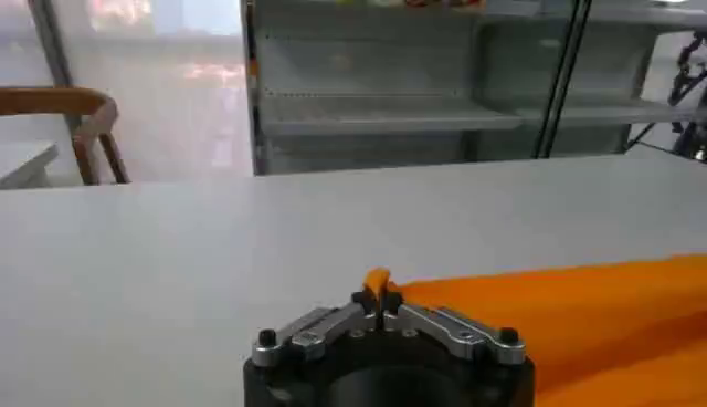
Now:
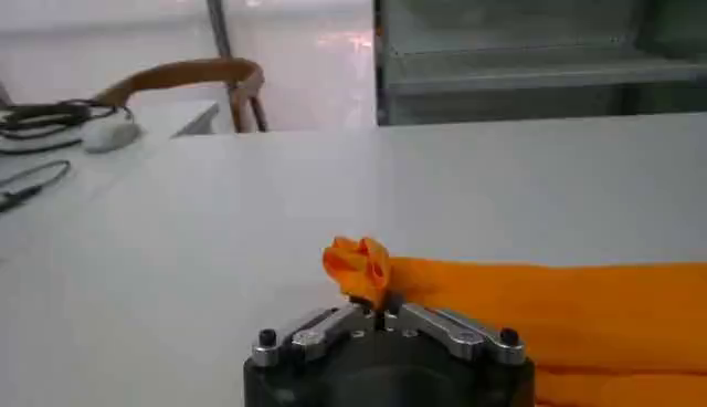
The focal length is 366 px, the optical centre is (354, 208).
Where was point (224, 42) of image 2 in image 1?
[61, 68]
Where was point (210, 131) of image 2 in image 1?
[44, 179]
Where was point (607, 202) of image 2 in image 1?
[486, 247]
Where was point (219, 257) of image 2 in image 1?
[70, 364]
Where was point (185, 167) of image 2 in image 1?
[7, 234]
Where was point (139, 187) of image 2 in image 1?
out of view
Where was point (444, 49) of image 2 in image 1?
[317, 91]
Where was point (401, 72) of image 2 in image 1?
[277, 113]
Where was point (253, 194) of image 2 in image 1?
[116, 266]
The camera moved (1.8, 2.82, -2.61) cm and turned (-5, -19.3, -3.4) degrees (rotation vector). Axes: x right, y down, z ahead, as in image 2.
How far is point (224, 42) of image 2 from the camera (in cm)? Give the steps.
Same point in image 1: (61, 68)
Lens distortion: small
Without the rotation = (61, 68) rotated by (5, 19.3, 3.4) degrees = (227, 47)
Parallax in y = 47 - 42 = 5 px, too small to triangulate
Depth ≈ 164.1 cm
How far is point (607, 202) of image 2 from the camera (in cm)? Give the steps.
Same point in image 1: (486, 247)
Lens distortion: small
Without the rotation = (486, 247) rotated by (5, 19.3, 3.4) degrees = (648, 233)
Parallax in x = 648 - 607 = 41 px
Pixels from centre = 648 - 354 = 294 px
Depth = (focal length * move right - pixels from centre * move ahead) / parallax = (366 * 1.8 - 294 * (-2.61)) / 41 = (658.8 - (-767.34)) / 41 = 1426.14 / 41 = 34.8 cm
